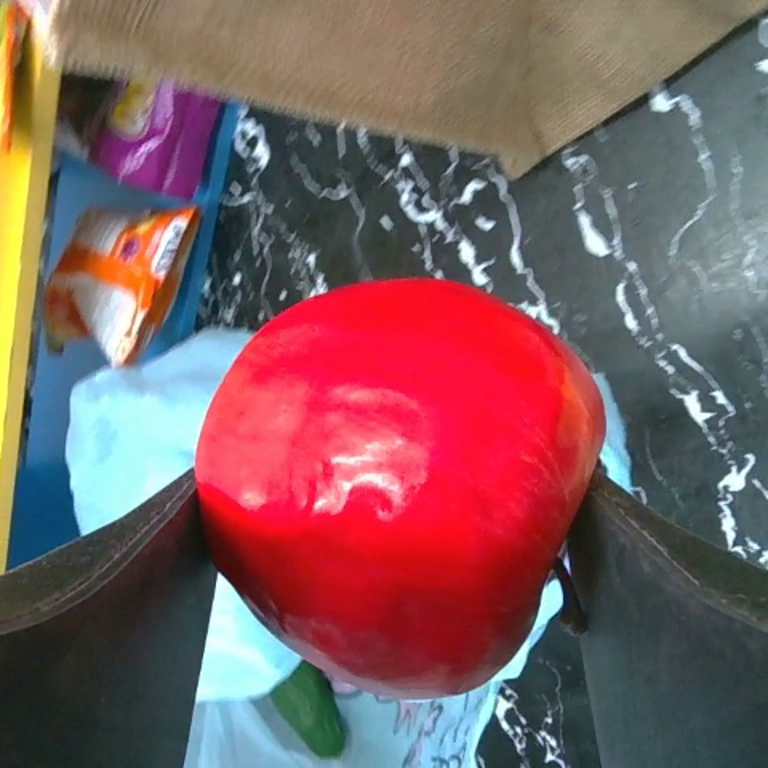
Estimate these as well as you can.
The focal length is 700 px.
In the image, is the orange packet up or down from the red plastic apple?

up

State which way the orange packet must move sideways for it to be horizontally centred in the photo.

right

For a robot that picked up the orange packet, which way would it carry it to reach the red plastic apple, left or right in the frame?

right

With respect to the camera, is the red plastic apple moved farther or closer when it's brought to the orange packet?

farther

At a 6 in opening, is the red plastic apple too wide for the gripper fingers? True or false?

false

